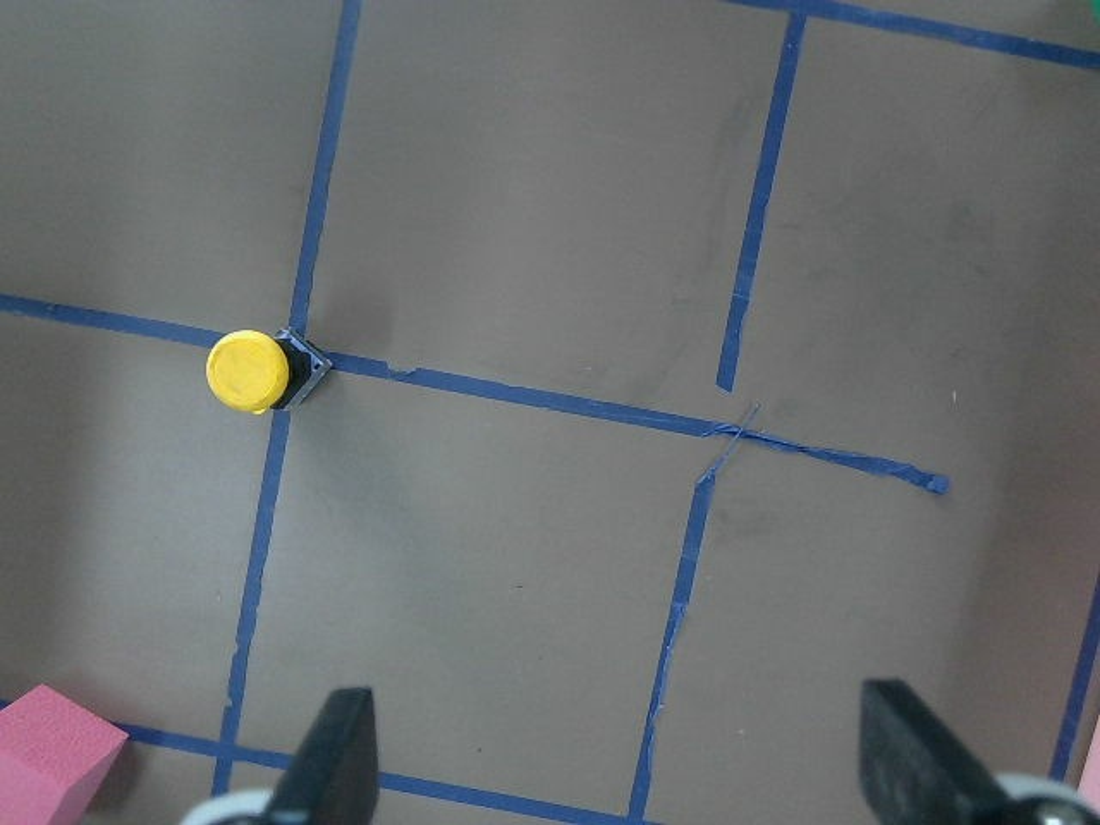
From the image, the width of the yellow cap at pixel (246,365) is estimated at 3.8cm.
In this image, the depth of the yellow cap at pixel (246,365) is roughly 37.5cm.
